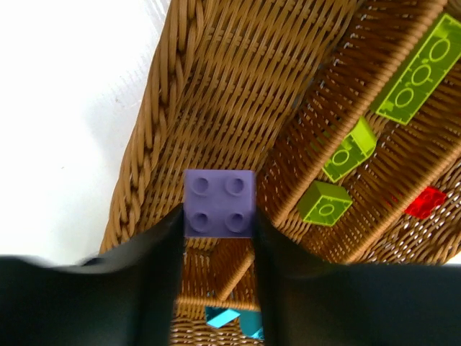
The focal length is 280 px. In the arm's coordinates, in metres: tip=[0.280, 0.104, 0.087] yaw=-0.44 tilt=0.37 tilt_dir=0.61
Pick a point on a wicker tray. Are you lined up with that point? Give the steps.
Wicker tray: at (155, 130)
Going straight down, the gripper lands at: (218, 208)
Error right in the image ≈ -0.029 m
Error up in the image ≈ 0.038 m
Image right, in the arm's axes = (cos(yaw), sin(yaw)) = (cos(-0.44), sin(-0.44)) = (0.905, -0.426)
Image up, in the arm's axes = (-sin(yaw), cos(yaw)) = (0.426, 0.905)
Move = error right × image right + error up × image up = -0.029 × (0.905, -0.426) + 0.038 × (0.426, 0.905) = (-0.010, 0.047) m
Goal = tip + move = (0.280, 0.104) + (-0.010, 0.047) = (0.270, 0.151) m
Length of the move = √((-0.010)² + 0.047²) = 0.048 m
Lined up (within 0.02 m)? 0.048 ≥ 0.02, so no
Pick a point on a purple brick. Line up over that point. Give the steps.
Purple brick: at (220, 198)
Going straight down, the gripper lands at: (218, 208)
Error right in the image ≈ 0.000 m
Error up in the image ≈ 0.013 m
Image right, in the arm's axes = (cos(yaw), sin(yaw)) = (cos(-0.44), sin(-0.44)) = (0.905, -0.426)
Image up, in the arm's axes = (-sin(yaw), cos(yaw)) = (0.426, 0.905)
Move = error right × image right + error up × image up = 0.000 × (0.905, -0.426) + 0.013 × (0.426, 0.905) = (0.006, 0.012) m
Goal = tip + move = (0.280, 0.104) + (0.006, 0.012) = (0.286, 0.116) m
Length of the move = √(0.006² + 0.012²) = 0.013 m
Already lined up (within 0.02 m)? 0.013 < 0.02, so yes
